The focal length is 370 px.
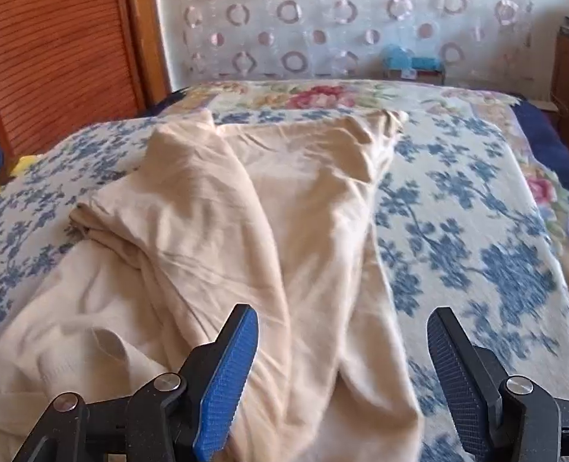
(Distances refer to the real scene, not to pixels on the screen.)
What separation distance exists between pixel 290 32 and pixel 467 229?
205.6cm

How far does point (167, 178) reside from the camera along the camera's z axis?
0.290 meters

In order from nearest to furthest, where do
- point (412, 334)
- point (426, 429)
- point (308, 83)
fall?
point (426, 429) < point (412, 334) < point (308, 83)

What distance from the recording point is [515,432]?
2.21 inches

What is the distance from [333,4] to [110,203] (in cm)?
197.1

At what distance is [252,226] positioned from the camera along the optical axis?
0.709ft

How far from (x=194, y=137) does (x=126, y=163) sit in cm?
12.4

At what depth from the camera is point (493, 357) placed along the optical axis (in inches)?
3.12

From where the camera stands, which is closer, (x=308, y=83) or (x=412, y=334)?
(x=412, y=334)

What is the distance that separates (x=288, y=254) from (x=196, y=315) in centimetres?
7.0

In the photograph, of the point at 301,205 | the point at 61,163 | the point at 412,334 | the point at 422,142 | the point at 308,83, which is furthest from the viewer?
the point at 308,83

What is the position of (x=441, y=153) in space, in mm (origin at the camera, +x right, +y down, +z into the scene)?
(149, -74, 324)

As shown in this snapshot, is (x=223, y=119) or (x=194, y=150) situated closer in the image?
(x=194, y=150)

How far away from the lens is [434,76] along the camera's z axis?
1.646 metres

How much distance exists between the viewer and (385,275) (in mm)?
215

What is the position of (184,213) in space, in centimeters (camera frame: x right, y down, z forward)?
(-6.7, -1.1, 23.9)

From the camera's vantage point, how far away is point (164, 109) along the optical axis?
1.253 meters

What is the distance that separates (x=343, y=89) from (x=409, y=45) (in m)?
0.854

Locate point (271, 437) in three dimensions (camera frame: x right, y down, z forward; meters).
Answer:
(-0.008, 0.081, 0.128)

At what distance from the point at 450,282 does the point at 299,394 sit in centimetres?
11.6

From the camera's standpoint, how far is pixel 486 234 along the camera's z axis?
0.745ft

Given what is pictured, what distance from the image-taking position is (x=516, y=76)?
1.647 meters

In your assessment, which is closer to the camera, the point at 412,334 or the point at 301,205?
the point at 412,334
